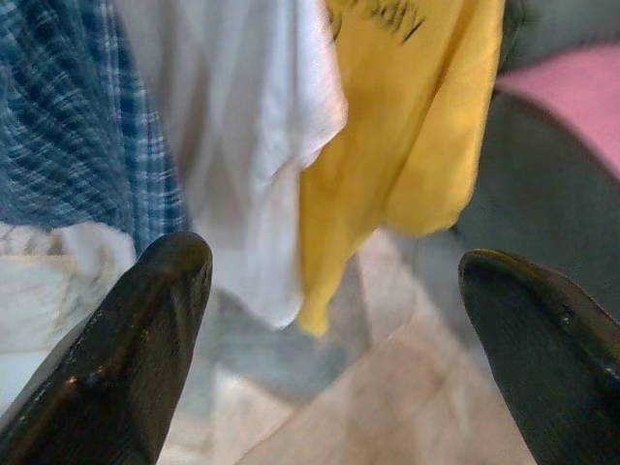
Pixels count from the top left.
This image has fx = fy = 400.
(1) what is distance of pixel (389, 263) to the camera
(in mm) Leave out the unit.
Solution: 862
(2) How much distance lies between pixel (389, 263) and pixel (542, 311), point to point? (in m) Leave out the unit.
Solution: 0.804
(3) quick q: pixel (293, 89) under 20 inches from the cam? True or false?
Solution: True
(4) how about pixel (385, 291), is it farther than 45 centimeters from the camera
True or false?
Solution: True
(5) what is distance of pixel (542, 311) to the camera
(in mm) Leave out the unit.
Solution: 70
